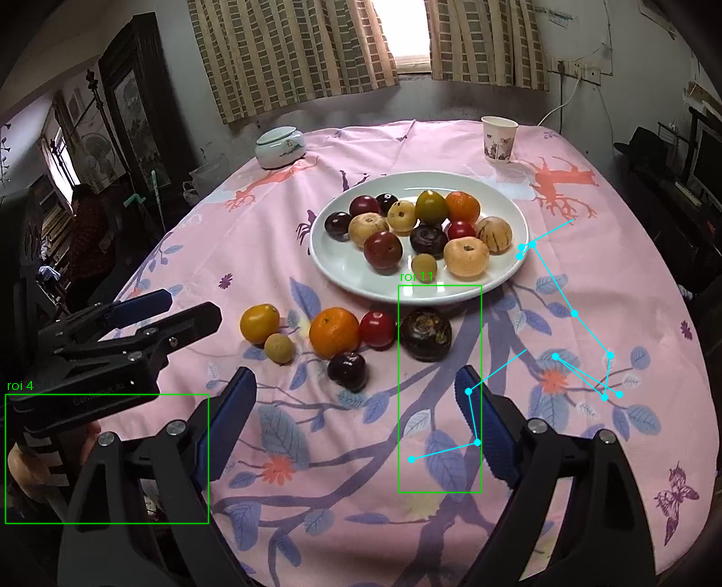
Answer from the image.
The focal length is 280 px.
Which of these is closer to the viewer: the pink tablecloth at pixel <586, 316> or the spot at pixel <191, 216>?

pink tablecloth at pixel <586, 316>

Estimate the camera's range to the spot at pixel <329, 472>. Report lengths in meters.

0.172

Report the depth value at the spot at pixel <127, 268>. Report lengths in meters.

1.477

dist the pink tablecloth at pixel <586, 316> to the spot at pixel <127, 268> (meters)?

2.278

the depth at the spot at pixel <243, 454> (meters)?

0.184

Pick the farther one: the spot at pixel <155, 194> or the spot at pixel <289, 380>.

spot at pixel <155, 194>

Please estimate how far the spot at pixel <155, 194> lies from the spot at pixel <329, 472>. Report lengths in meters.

1.922

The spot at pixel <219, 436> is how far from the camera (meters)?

0.074

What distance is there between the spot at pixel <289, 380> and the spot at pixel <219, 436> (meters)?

0.164

